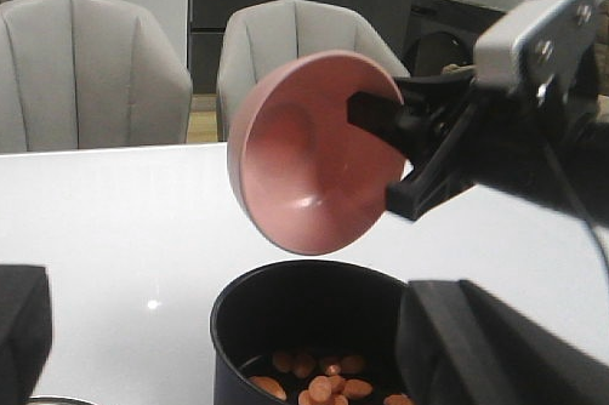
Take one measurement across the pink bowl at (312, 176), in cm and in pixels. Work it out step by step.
Actual span: about 12.6 cm
Opposite edges: (310, 56), (321, 253)
Apparent span = sqrt((321 - 310)^2 + (253 - 56)^2) = 197 px
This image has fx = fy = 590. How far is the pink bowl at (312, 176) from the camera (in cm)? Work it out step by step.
Depth = focal length * actual span / apparent span = 590 * 12.6 / 197 = 37.7 cm
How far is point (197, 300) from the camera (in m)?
0.567
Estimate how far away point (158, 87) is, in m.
1.256
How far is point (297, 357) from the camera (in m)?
0.486
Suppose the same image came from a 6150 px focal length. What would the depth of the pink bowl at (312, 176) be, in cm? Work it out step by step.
Depth = focal length * actual span / apparent span = 6150 * 12.6 / 197 = 393.4 cm
